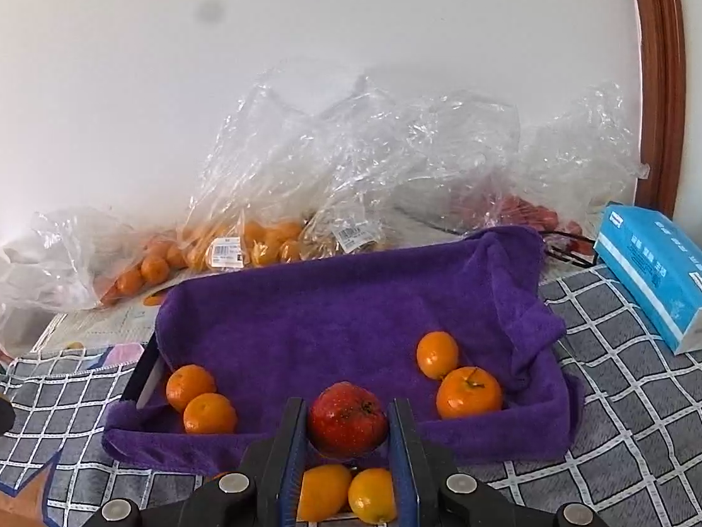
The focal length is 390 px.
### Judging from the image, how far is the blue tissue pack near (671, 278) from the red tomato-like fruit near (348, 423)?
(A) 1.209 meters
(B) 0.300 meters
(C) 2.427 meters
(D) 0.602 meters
B

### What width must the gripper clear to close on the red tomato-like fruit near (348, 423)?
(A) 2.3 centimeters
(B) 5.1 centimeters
A

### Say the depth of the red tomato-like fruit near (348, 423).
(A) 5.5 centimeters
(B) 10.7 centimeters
B

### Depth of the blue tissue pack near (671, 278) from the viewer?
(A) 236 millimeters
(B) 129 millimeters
A

